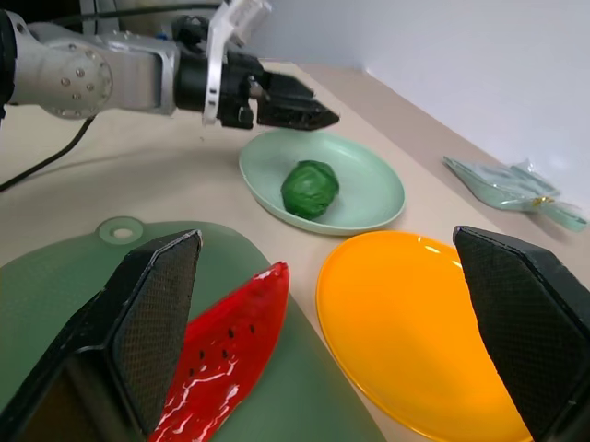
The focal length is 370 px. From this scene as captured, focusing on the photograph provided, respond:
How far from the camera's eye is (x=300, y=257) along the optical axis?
0.342m

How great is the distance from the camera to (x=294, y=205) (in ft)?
1.211

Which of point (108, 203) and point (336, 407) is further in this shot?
point (108, 203)

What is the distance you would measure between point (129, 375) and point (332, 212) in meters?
0.351

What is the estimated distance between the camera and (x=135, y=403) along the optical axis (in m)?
0.062

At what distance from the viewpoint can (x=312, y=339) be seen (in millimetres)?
275

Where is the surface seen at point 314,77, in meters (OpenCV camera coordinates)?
(0.050, -0.295, 0.750)

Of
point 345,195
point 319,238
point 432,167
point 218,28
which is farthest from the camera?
point 432,167

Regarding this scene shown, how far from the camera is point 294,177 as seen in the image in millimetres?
365

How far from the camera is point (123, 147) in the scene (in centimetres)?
40.8

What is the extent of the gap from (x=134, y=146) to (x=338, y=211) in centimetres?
24.4

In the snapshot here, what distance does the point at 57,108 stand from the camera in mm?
265

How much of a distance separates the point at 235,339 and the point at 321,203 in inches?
8.20

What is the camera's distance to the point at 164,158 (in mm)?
410

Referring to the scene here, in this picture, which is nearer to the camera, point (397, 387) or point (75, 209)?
point (397, 387)

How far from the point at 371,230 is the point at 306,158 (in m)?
0.147

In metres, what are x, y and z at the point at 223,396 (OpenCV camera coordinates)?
(-0.037, 0.097, 0.199)

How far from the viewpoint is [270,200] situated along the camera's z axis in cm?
38.9

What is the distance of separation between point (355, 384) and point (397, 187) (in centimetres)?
26.3

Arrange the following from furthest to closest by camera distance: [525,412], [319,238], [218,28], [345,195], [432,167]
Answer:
[432,167] → [345,195] → [319,238] → [218,28] → [525,412]

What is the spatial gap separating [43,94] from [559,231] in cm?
58.8

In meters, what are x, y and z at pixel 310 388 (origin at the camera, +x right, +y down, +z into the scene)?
(0.013, 0.114, 0.247)

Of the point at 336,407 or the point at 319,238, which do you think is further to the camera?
the point at 319,238
